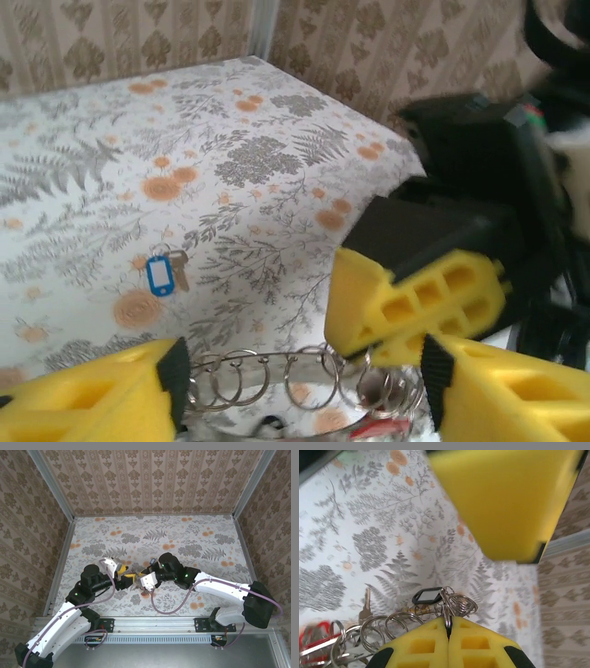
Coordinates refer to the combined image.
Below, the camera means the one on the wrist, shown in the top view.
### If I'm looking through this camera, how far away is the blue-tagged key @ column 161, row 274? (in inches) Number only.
14.0

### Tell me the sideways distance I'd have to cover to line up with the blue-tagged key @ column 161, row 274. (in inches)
left by 5.4

